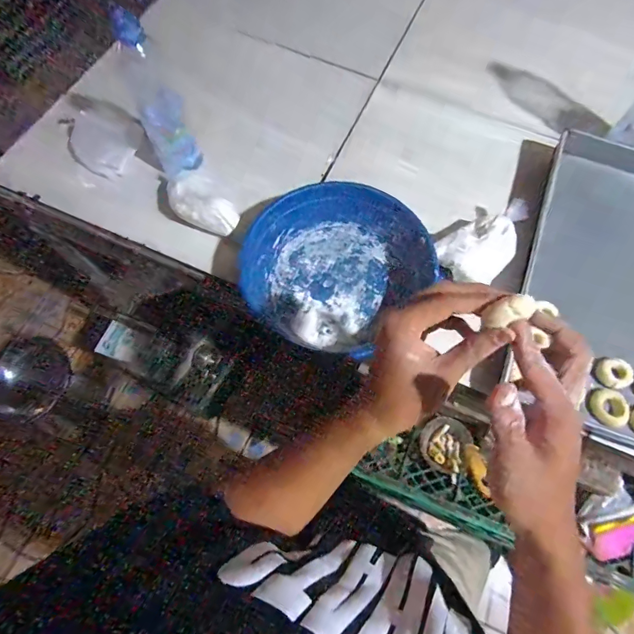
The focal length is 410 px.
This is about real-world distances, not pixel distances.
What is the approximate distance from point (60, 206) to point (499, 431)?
2.490ft

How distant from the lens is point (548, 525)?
281mm

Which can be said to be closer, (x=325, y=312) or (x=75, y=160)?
(x=325, y=312)

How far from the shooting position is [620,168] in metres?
0.67

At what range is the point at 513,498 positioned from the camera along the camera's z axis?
0.891 feet

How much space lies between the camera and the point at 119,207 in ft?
2.52

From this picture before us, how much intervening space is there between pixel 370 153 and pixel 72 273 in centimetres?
55.3

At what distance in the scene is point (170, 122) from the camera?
0.63 m

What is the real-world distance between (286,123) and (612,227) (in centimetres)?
60.5

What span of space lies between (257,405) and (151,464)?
0.12m

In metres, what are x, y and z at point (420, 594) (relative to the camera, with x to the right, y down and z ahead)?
(0.087, 0.232, 0.337)

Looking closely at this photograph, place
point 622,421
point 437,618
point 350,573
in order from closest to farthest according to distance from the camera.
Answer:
1. point 437,618
2. point 350,573
3. point 622,421

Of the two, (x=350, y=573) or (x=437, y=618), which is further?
(x=350, y=573)

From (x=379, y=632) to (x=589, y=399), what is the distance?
44.7 cm

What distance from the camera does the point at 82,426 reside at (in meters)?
0.33

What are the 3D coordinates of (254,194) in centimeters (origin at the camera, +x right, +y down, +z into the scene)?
(-11.0, -21.8, 74.3)

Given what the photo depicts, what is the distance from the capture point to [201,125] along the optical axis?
650 mm

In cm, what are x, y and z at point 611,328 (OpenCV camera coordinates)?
(55.2, 2.2, 73.2)

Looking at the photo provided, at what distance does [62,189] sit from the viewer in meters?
0.71

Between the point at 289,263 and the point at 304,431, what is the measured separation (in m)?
0.28

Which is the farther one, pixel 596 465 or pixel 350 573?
pixel 596 465

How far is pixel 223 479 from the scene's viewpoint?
0.41 meters

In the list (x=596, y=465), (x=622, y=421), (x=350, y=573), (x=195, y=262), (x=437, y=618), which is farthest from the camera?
(x=195, y=262)
